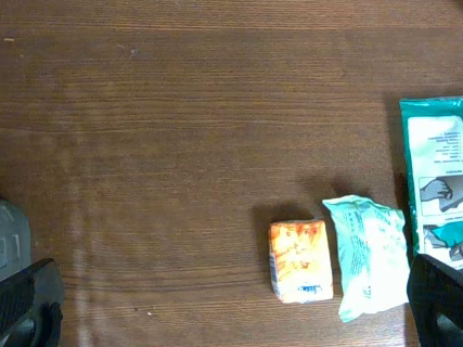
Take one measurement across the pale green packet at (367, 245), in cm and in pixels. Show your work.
Actual size ~ 11.2 cm
Endpoints: (361, 197), (377, 312)
Size in the image = sqrt((377 - 361)**2 + (312 - 197)**2) = 116 px
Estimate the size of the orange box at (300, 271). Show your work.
Actual size ~ 7.7 cm
Endpoints: (297, 221), (303, 301)
Size in the image = sqrt((303 - 297)**2 + (301 - 221)**2) = 80 px
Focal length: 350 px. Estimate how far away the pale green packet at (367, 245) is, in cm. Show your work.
Distance from the camera = focal length * actual size / size in the image = 350 * 11.2 / 116 = 33.8 cm
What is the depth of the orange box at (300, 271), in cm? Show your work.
Distance from the camera = focal length * actual size / size in the image = 350 * 7.7 / 80 = 33.7 cm
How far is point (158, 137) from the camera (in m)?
0.36
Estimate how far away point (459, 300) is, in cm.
7.5
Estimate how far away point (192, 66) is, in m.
0.37
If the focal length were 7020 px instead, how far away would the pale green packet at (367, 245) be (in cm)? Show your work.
Distance from the camera = focal length * actual size / size in the image = 7020 * 11.2 / 116 = 677.8 cm
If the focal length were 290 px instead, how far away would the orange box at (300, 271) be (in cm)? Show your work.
Distance from the camera = focal length * actual size / size in the image = 290 * 7.7 / 80 = 27.9 cm
